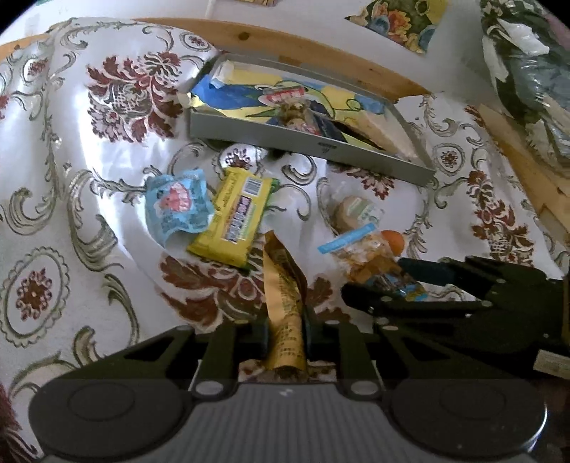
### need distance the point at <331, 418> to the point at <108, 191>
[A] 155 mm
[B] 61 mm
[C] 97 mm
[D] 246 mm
D

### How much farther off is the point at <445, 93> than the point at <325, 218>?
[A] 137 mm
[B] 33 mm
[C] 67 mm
A

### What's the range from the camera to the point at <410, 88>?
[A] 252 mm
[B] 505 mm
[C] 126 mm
B

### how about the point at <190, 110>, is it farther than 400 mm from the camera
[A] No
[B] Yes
A

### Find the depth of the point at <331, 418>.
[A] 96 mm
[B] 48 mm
B

